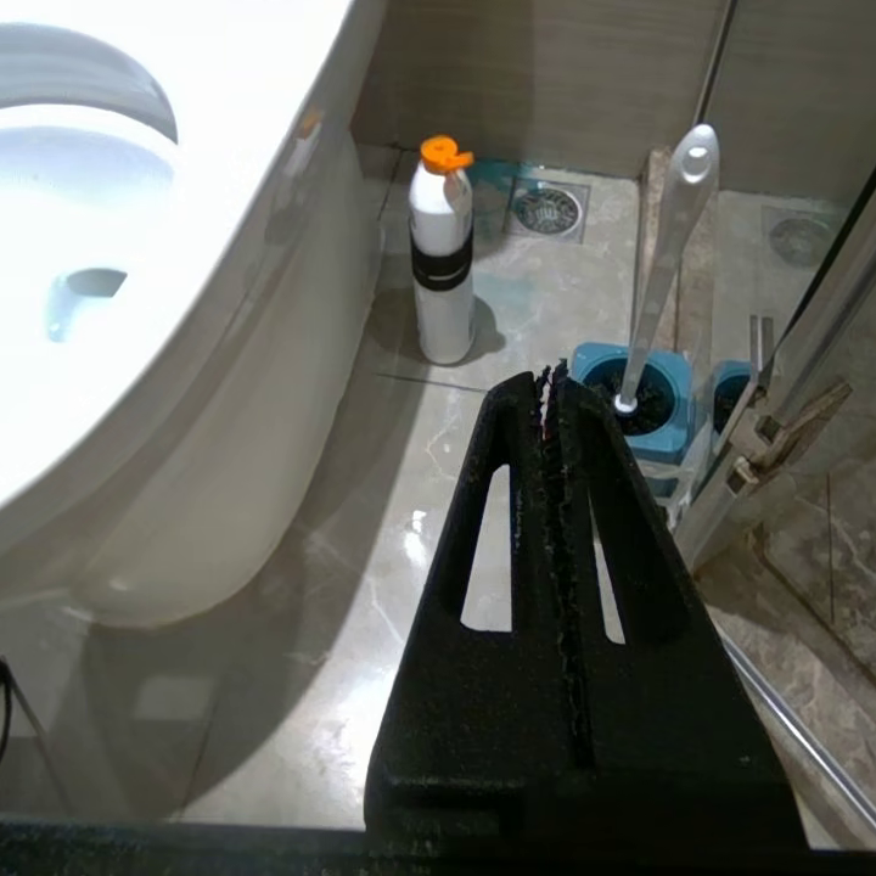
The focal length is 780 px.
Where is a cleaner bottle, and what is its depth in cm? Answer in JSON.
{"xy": [441, 186], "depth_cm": 66.5}
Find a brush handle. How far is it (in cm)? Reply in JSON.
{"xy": [695, 159], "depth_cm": 40.9}
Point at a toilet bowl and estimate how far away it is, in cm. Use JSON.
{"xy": [29, 223], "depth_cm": 61.7}
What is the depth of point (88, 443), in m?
0.375
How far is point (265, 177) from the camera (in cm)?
45.9
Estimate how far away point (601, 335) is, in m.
0.882
